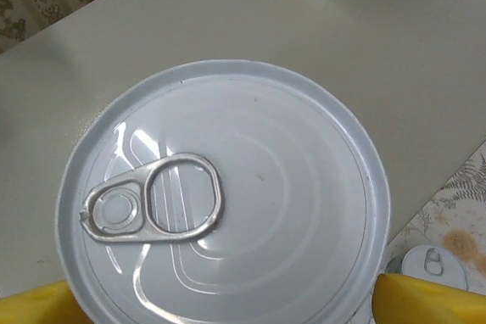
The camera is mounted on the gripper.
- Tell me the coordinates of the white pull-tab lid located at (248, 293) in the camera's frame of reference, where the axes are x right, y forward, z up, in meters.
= (0.004, 0.072, -0.028)
